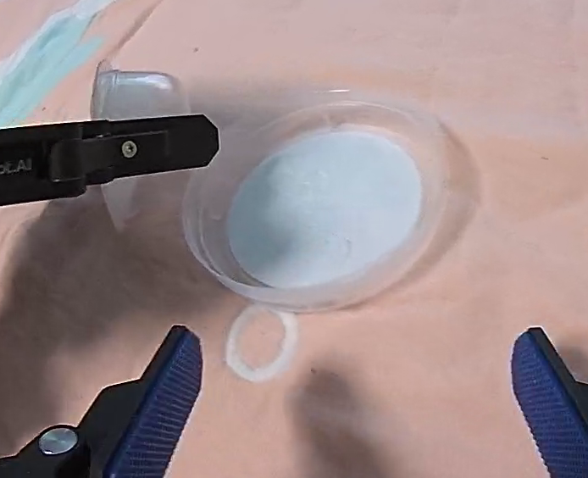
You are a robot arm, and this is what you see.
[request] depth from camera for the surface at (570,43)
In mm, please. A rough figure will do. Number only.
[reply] 199
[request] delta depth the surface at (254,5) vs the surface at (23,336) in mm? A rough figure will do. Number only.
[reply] 109
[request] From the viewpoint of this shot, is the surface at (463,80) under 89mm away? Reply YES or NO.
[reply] NO.
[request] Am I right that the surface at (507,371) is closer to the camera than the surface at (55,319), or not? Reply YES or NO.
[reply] YES.
